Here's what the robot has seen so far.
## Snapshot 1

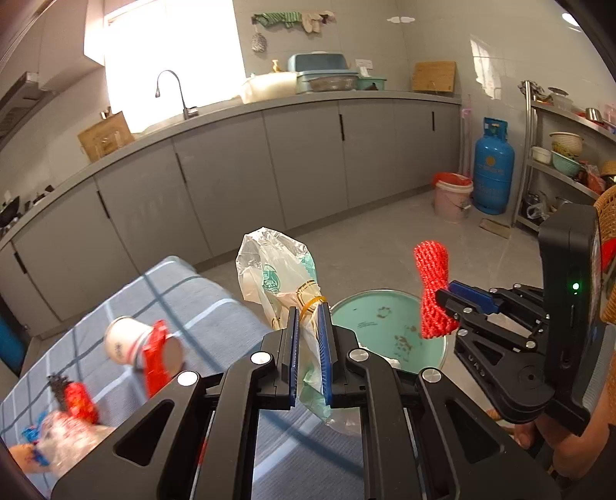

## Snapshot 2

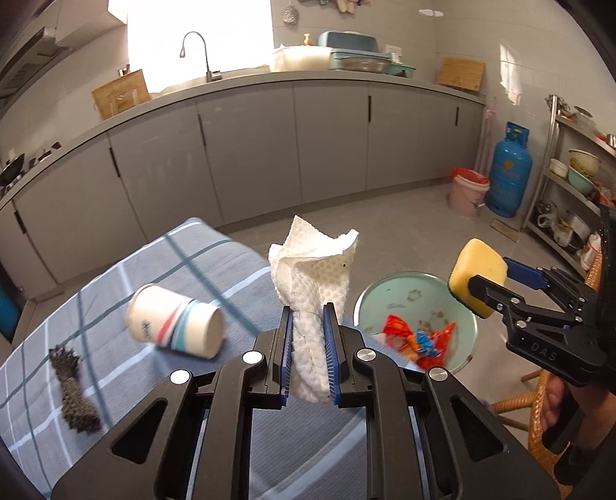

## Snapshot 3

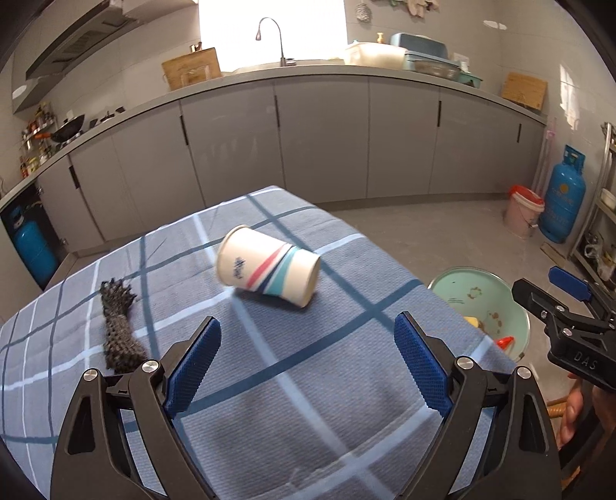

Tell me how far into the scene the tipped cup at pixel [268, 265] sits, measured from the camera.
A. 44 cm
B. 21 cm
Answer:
B.
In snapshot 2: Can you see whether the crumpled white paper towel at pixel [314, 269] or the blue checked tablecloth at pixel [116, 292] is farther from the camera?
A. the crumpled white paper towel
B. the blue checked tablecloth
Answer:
B.
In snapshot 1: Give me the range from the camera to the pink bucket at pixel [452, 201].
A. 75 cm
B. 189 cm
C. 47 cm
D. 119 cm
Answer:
D.
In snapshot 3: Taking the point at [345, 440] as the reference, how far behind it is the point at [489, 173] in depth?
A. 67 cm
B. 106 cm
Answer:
B.
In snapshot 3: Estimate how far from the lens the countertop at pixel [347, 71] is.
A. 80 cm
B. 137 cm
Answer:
A.
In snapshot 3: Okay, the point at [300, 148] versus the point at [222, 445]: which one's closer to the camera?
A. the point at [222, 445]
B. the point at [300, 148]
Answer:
A.
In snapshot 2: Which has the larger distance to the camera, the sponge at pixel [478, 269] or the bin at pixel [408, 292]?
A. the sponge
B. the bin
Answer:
B.
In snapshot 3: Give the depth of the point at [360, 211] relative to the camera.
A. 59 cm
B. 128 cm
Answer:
B.
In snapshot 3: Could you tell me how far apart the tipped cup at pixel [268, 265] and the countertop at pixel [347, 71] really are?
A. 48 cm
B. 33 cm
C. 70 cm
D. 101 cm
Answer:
D.
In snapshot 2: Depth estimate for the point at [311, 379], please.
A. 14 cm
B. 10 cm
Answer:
B.
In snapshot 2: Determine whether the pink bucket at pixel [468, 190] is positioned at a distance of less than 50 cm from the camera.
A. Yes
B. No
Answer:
B.
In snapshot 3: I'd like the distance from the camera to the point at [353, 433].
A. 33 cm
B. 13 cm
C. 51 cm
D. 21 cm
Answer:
B.
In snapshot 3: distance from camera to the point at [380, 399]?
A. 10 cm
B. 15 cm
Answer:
B.
